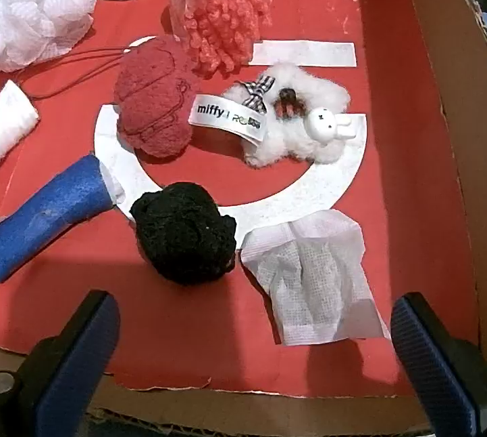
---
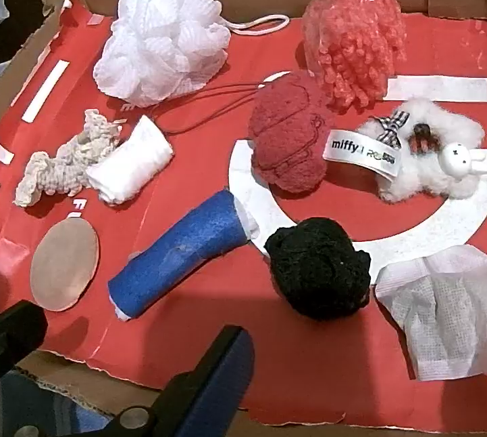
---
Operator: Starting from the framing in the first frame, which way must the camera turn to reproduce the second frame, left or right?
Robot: left
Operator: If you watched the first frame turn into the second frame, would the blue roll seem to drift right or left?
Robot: right
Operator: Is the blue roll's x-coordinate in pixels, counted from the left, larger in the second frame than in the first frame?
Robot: yes
